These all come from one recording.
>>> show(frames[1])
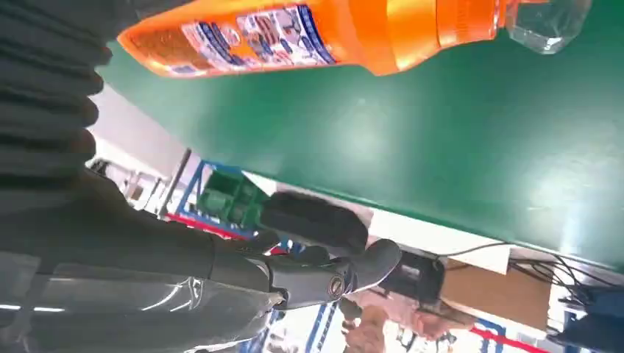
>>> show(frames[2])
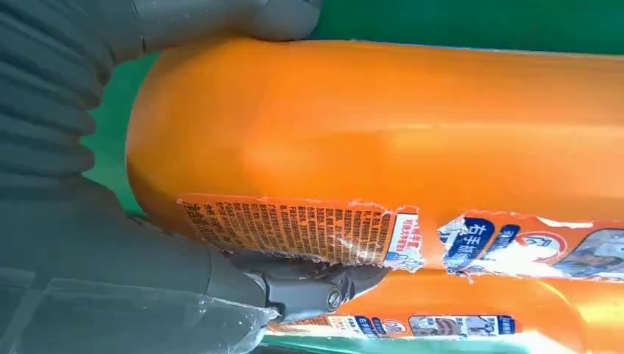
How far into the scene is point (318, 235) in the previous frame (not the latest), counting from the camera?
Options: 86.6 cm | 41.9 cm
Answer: 86.6 cm
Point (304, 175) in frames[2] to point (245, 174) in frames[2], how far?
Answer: 1.5 cm.
